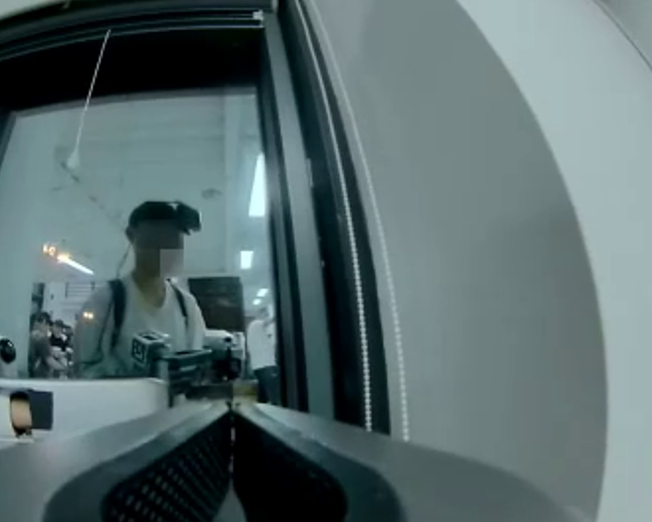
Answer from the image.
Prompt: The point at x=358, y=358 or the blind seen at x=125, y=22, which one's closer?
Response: the point at x=358, y=358

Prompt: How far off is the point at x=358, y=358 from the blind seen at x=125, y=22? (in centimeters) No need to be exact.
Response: 68 centimeters

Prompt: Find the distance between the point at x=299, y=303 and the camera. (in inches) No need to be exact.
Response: 14 inches

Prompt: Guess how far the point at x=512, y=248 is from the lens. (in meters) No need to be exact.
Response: 0.18 meters

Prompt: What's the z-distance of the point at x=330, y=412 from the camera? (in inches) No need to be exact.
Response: 13 inches

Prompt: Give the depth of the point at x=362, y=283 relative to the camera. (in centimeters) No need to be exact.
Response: 34 centimeters

